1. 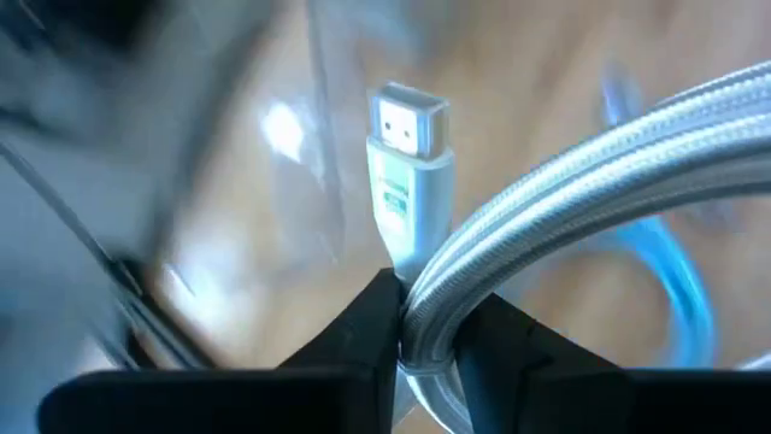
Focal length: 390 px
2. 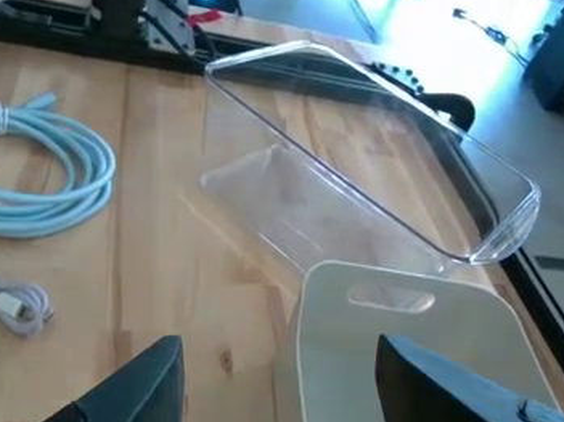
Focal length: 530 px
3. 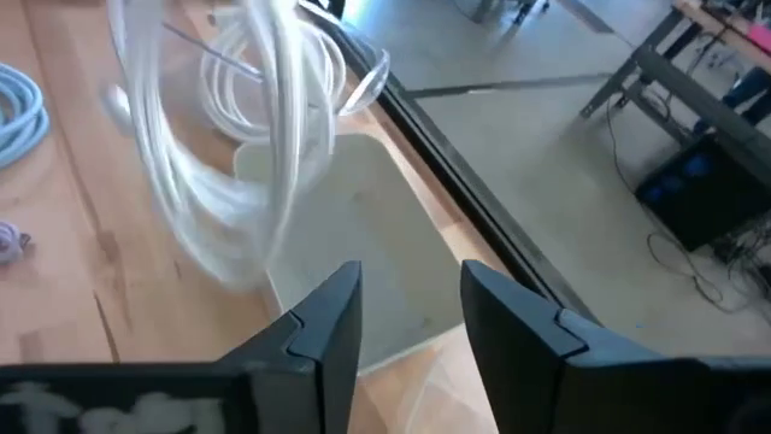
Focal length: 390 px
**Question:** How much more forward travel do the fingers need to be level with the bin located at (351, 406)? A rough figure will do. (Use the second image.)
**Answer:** 19 cm

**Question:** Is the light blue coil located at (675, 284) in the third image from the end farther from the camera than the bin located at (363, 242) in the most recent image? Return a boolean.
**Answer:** false

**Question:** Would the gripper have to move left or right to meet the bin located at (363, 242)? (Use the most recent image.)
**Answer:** left

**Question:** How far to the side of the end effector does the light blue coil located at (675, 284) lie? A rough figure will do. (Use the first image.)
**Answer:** 19 cm to the right

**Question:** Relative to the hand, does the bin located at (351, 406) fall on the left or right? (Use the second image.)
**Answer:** right

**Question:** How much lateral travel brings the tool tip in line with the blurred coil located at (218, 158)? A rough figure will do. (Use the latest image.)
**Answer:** 17 cm to the left

